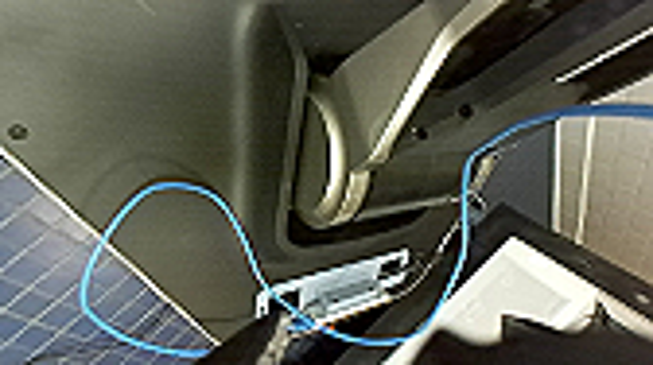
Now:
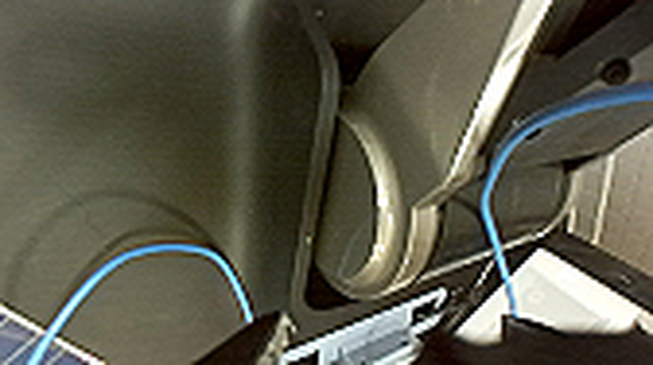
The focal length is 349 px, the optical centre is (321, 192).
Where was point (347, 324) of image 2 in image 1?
[324, 269]
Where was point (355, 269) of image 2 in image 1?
[313, 204]
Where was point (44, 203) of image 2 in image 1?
[110, 147]
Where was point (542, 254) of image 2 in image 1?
[514, 242]
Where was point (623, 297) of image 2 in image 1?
[584, 279]
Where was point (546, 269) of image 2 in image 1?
[518, 257]
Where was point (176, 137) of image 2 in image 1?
[197, 108]
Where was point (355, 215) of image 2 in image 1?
[318, 164]
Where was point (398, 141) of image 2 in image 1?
[344, 111]
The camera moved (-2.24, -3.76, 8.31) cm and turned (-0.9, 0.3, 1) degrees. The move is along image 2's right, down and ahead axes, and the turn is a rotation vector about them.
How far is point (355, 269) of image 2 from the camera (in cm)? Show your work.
Match in image 1: (313, 204)
Lens distortion: small
Without the rotation = (313, 204) rotated by (0.9, -0.3, -1) degrees = (311, 199)
Shift in y = 199 - 269 = -70 px
Pixels from centre = 199 - 192 = 7 px
Depth = (focal length * move down - pixels from centre * move ahead) / shift = (349 * (-3.76) - 7 * 8.31) / (-70) = (-1312.24 - 58.17) / (-70) = -1370.41 / (-70) = 19.6 cm
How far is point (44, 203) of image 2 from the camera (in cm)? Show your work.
Match in image 1: (110, 147)
Lens distortion: small
Without the rotation = (110, 147) rotated by (0.9, -0.3, -1) degrees = (106, 145)
Shift in x = 106 - 44 = 62 px
Pixels from centre = 106 - 321 = -215 px
Depth = (focal length * move right - pixels from centre * move ahead) / shift = (349 * (-2.24) - (-215) * 8.31) / 62 = (-781.76 - (-1786.65)) / 62 = 1004.89 / 62 = 16.2 cm
